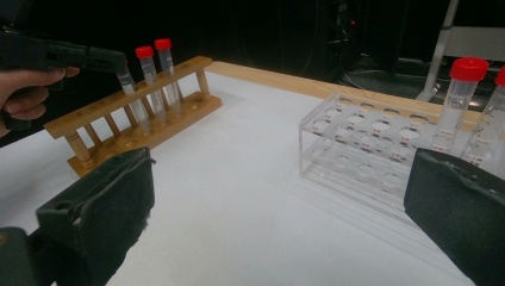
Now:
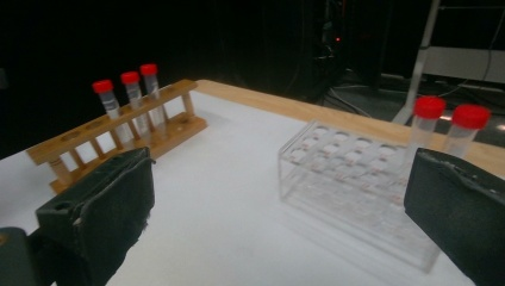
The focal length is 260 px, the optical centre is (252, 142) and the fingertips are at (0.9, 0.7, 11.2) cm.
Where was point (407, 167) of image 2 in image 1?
[441, 136]
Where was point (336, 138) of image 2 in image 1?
[361, 110]
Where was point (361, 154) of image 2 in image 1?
[389, 124]
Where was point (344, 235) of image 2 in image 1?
[370, 209]
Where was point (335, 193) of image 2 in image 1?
[360, 166]
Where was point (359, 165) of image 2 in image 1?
[387, 134]
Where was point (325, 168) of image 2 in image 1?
[351, 138]
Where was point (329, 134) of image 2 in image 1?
[353, 105]
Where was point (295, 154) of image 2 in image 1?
[318, 125]
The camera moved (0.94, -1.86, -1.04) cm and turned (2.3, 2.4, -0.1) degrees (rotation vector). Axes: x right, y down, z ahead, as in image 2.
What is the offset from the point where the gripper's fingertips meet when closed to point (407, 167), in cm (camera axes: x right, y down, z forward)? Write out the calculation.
Match in image 1: (441, 136)
Lens distortion: small
Without the rotation = (441, 136) rotated by (-2.3, -2.4, 0.1) degrees = (425, 147)
Parallax in y = 147 - 167 = -20 px
Pixels from centre = 147 - 142 = 5 px
Depth = (focal length × move down - pixels from centre × move ahead) / parallax = (260 × (-1.86) - 5 × (-1.04)) / (-20) = (-483.6 - (-5.2)) / (-20) = -478.4 / (-20) = 23.9 cm
Right of the camera ≈ 14.5 cm
Down from the camera ≈ 2.3 cm
Offset = (right, down, depth) - fingertips = (14.5, 2.3, 23.9) - (0.9, 0.7, 11.2) = (13.6, 1.6, 12.7) cm
Between the fingers? no
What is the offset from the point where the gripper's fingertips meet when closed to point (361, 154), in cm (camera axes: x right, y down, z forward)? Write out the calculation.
Match in image 1: (389, 124)
Lens distortion: small
Without the rotation = (389, 124) rotated by (-2.3, -2.4, 0.1) degrees = (375, 135)
Parallax in y = 135 - 154 = -19 px
Pixels from centre = 135 - 142 = -7 px
Depth = (focal length × move down - pixels from centre × move ahead) / parallax = (260 × (-1.86) - (-7) × (-1.04)) / (-19) = (-483.6 - 7.28) / (-19) = -490.88 / (-19) = 25.8 cm
Right of the camera = (x - centre x) × depth / focal length = (361 - 252) × 25.8 / 260 = 10.8 cm
Down from the camera = (y - centre y) × depth / focal length = (154 - 142) × 25.8 / 260 = 1.2 cm
Offset = (right, down, depth) - fingertips = (10.8, 1.2, 25.8) - (0.9, 0.7, 11.2) = (9.9, 0.5, 14.6) cm
Between the fingers? no
